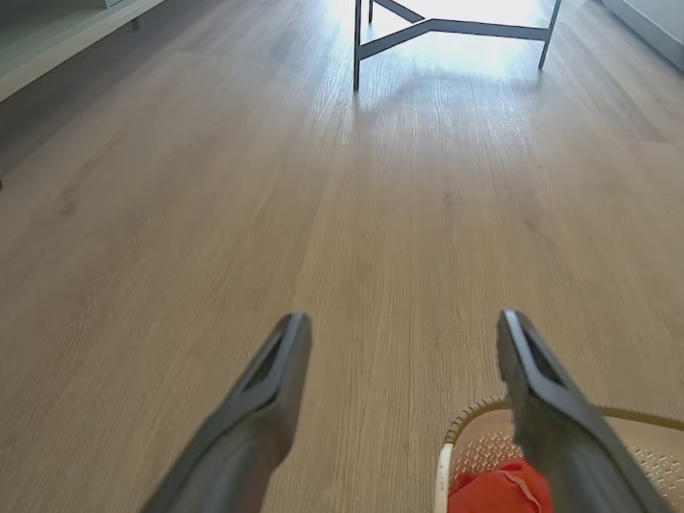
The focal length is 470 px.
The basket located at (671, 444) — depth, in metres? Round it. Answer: 0.4 metres
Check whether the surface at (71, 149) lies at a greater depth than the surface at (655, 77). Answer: no
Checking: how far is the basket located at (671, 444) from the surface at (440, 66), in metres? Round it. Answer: 1.4 metres
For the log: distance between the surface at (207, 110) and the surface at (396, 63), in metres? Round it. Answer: 0.6 metres
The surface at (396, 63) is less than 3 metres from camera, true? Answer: yes
